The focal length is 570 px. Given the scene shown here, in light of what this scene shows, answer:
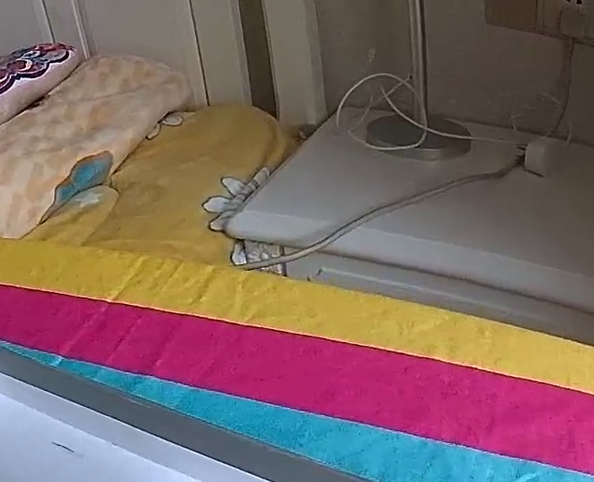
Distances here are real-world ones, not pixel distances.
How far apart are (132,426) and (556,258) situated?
0.49 m

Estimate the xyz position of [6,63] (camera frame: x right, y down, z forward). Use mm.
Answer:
(-457, -324, 841)

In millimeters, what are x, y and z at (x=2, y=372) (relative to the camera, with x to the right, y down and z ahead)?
(-124, 52, 214)

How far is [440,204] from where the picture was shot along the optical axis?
644mm

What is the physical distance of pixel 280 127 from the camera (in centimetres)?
90.2

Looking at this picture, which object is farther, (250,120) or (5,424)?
(250,120)

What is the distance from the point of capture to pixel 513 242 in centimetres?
57.6

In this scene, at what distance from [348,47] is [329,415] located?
0.78m

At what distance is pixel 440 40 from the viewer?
0.83 metres

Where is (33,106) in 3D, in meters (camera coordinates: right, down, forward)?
(-0.399, -0.234, 0.830)

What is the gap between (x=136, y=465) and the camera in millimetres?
189

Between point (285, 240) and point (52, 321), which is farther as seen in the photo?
point (285, 240)

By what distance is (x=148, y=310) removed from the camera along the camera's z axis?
27.5cm

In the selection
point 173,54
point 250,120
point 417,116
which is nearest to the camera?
point 417,116

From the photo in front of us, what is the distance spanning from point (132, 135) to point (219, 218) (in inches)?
10.11

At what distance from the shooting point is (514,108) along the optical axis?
840 millimetres

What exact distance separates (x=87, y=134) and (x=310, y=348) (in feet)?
2.15

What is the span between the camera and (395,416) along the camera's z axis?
8.37 inches

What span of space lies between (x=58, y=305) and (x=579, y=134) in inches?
31.80

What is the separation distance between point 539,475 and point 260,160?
66.4 cm

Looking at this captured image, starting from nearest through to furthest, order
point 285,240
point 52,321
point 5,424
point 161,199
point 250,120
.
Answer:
point 5,424 → point 52,321 → point 285,240 → point 161,199 → point 250,120

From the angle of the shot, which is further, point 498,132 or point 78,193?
point 498,132

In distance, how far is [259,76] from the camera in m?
0.95
